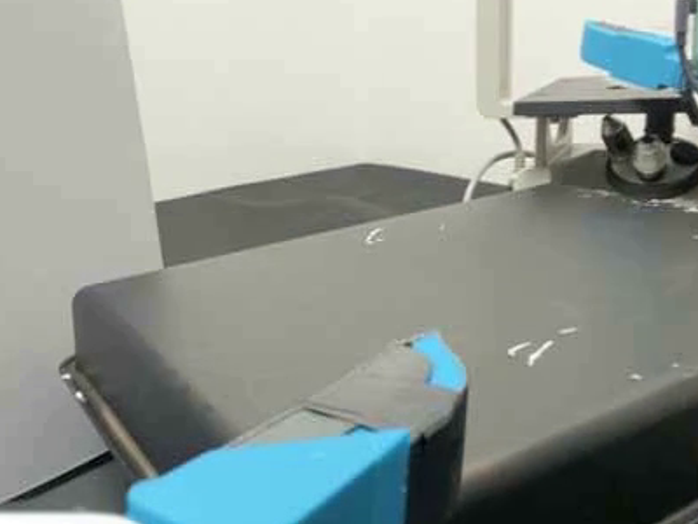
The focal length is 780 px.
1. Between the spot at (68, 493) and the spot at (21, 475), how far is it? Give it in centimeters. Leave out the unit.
2.9
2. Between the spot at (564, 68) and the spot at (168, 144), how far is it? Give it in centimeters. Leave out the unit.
61.2
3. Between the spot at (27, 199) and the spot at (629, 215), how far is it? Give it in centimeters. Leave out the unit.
35.2
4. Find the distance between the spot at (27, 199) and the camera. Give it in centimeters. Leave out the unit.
42.5
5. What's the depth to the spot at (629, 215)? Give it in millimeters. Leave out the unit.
484
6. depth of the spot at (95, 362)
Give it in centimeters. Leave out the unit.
39.6
